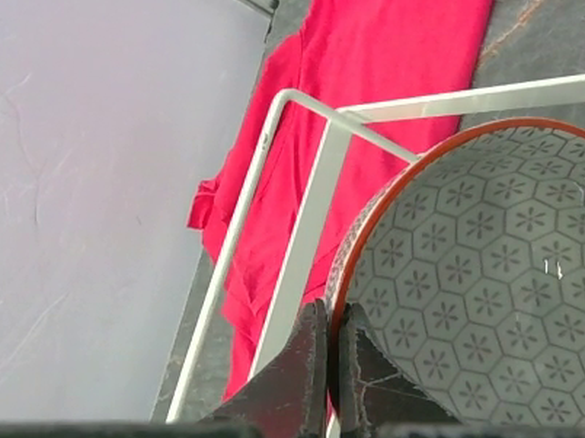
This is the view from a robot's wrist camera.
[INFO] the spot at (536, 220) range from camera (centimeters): 17.5
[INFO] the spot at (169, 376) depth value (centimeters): 56.8
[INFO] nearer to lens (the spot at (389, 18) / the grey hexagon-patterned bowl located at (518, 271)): grey hexagon-patterned bowl located at (518, 271)
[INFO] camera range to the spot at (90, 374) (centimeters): 62.2
